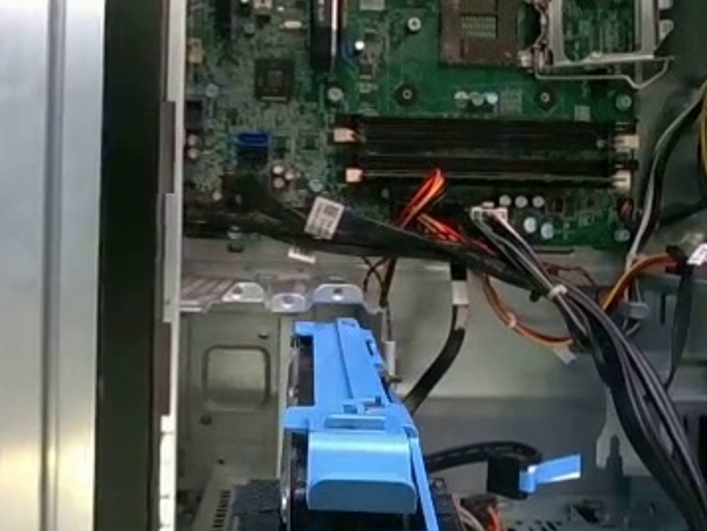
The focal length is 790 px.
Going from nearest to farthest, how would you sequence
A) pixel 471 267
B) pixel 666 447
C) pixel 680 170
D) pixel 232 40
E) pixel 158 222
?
pixel 158 222 → pixel 666 447 → pixel 471 267 → pixel 232 40 → pixel 680 170

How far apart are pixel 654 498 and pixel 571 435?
5.4 centimetres

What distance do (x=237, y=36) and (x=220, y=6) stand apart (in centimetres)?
1.8

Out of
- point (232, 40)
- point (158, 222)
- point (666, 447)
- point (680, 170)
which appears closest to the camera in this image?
point (158, 222)

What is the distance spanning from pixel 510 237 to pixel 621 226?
88 mm

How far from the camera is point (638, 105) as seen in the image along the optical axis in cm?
43.7

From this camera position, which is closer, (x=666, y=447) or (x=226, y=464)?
(x=666, y=447)

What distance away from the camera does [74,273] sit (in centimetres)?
42.5

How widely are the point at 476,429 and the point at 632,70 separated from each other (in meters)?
0.212

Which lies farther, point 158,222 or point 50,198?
point 50,198

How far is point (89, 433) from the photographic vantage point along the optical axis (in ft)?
1.414

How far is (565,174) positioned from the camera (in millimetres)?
421

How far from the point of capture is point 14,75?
1.365 feet

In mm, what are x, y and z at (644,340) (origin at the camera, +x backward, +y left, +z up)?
(-403, -144, -36)

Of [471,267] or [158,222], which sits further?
[471,267]

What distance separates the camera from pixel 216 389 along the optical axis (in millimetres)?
434

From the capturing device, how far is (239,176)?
0.375 metres

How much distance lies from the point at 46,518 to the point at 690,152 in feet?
1.343

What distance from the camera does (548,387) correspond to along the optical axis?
45.3 centimetres

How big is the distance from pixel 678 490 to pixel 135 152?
0.248 meters

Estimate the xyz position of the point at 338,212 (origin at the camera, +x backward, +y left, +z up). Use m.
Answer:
(-0.345, 0.007, 0.024)

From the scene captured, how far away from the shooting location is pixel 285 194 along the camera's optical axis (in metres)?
0.416

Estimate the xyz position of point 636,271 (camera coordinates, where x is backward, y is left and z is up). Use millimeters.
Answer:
(-412, -144, -2)
